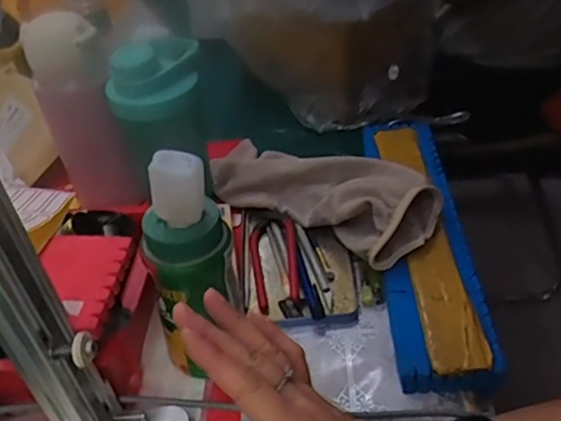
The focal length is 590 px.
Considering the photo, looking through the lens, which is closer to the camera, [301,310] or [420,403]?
[420,403]

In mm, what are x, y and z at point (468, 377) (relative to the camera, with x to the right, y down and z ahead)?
(141, 126, 437)

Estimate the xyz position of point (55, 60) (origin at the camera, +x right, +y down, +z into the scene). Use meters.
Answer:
(-0.206, -0.137, 0.551)

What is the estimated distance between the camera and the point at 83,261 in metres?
0.417

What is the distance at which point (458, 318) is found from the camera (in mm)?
460

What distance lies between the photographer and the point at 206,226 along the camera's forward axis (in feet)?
1.327

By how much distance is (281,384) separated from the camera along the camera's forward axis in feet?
1.098

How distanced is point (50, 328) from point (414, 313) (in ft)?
0.911

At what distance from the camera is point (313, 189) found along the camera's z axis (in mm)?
603

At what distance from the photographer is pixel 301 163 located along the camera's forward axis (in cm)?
59.9

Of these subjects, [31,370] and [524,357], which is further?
[524,357]

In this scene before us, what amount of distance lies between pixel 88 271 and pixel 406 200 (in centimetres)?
26.7

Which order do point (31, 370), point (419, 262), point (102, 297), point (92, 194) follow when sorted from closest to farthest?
point (31, 370)
point (102, 297)
point (419, 262)
point (92, 194)

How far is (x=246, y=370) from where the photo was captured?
32.3 centimetres

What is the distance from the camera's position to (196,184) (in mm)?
384

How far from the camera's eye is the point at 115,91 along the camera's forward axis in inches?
21.31

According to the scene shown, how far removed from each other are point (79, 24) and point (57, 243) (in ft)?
0.732

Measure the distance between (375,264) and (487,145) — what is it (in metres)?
0.551

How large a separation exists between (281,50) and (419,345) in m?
0.365

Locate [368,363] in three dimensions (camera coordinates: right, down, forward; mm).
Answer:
(72, 125, 477)

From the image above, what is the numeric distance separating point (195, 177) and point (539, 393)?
1086 mm

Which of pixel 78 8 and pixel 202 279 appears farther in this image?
pixel 78 8

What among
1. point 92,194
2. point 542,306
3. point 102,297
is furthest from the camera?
point 542,306
